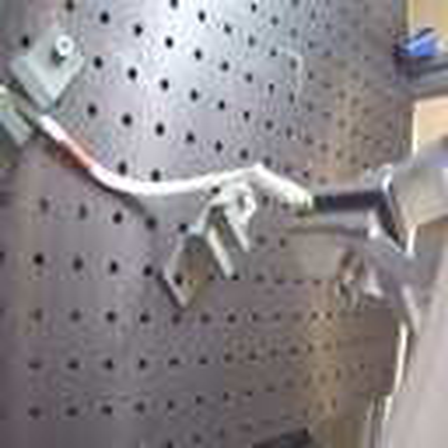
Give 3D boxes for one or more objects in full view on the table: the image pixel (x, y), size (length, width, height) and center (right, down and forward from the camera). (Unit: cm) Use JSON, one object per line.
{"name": "gray metal bracket", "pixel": [50, 64], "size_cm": [4.2, 3.0, 2.7], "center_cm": [-10.0, -6.8, 18.8]}
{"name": "gray metal bracket", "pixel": [218, 229], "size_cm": [8.5, 3.2, 3.0], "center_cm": [-0.4, 0.7, 25.7]}

